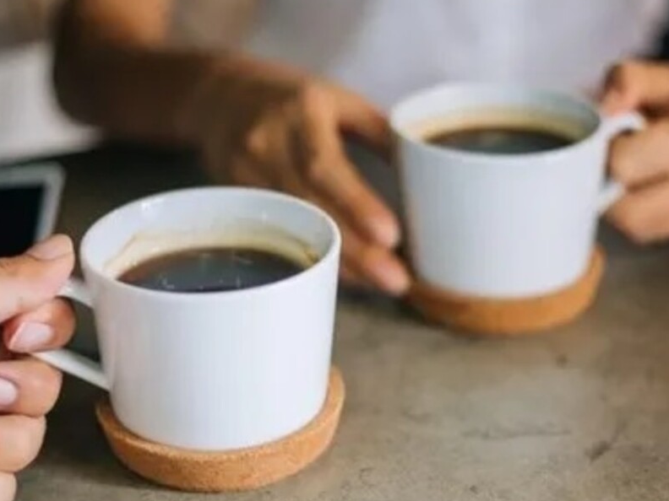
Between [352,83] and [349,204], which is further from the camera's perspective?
[352,83]

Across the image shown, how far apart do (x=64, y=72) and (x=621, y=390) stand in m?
0.52

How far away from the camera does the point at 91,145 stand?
3.56 feet

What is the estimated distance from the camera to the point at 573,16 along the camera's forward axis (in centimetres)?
126

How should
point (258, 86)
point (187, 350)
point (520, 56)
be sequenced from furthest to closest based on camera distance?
point (520, 56) > point (258, 86) > point (187, 350)

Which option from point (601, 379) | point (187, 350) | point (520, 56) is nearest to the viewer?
point (187, 350)

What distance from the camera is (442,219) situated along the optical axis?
2.65ft

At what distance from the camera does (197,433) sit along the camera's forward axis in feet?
2.26

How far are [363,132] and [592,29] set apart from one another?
432mm

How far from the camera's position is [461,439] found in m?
0.74

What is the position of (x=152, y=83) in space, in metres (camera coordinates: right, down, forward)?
(-0.12, -0.11, 1.03)

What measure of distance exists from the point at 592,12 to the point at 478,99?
414 millimetres

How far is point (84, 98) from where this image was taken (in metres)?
1.10

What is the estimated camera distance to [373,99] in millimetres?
1261

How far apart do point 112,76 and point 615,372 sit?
0.44 metres

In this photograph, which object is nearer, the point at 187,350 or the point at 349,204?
the point at 187,350

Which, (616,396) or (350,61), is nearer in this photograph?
(616,396)

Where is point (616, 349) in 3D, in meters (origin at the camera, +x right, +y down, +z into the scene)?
(0.14, 0.05, 0.81)

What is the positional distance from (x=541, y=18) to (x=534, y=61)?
34mm

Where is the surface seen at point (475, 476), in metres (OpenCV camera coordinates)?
(0.06, 0.10, 0.71)

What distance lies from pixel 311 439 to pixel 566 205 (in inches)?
7.5

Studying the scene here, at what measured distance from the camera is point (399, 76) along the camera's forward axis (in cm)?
126

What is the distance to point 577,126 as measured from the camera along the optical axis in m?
0.85
